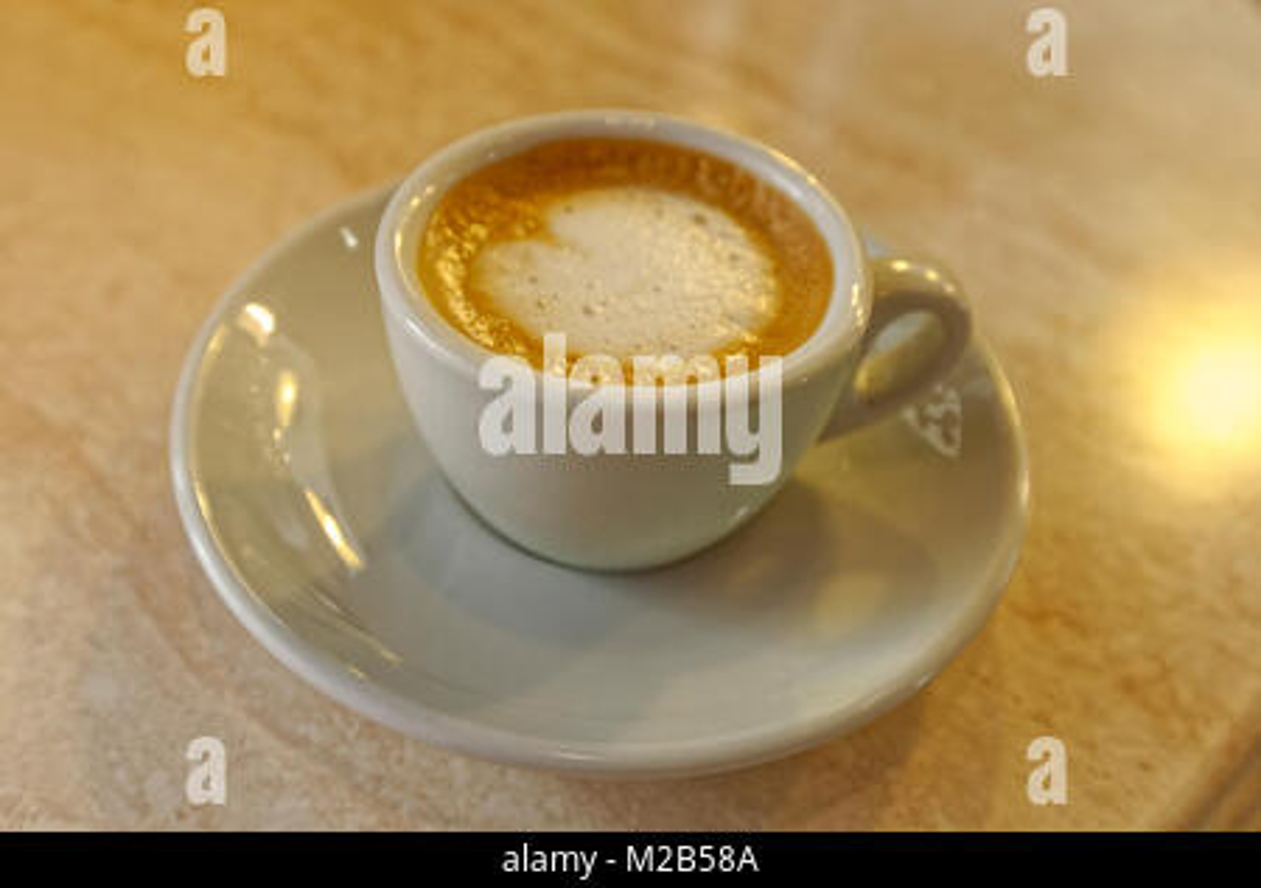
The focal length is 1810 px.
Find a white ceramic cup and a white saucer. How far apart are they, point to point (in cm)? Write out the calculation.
White ceramic cup: pixel (651, 486), depth ≈ 23.7 cm
White saucer: pixel (525, 620), depth ≈ 24.6 cm
Gap in the image plane ≈ 2.5 cm
Depth gap = 24.6 - 23.7 = 0.9 cm
Total distance = √(gap in the image plane² + depth gap²) = √(2.5² + 0.9²) = 2.7 cm
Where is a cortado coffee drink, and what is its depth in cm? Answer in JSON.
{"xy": [626, 256], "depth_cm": 26.6}
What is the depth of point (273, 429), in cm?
26.3
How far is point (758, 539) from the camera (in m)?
0.26
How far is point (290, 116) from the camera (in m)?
0.34
